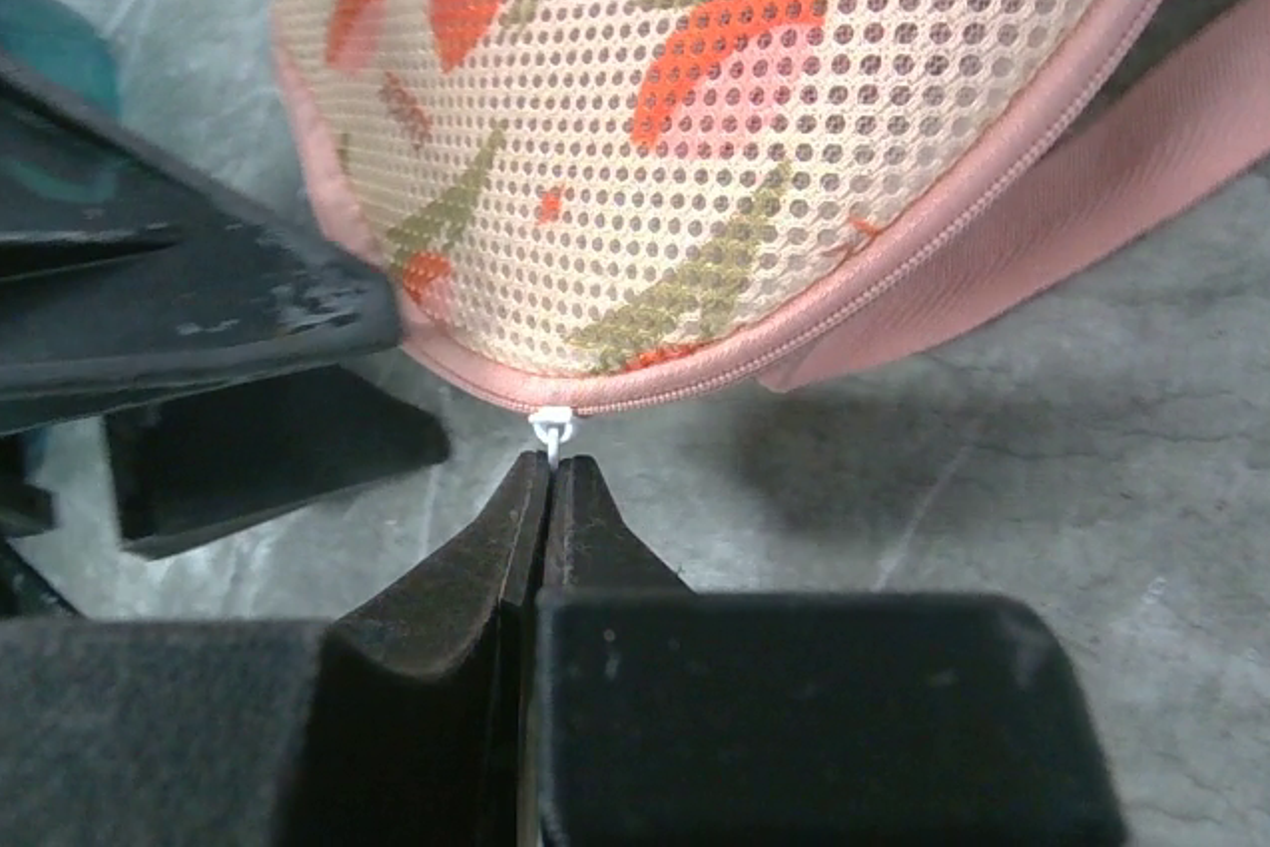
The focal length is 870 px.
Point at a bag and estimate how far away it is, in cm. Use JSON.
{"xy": [686, 114], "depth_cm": 12.2}
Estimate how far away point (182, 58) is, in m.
0.31
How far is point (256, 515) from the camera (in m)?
0.20
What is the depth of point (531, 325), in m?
0.14
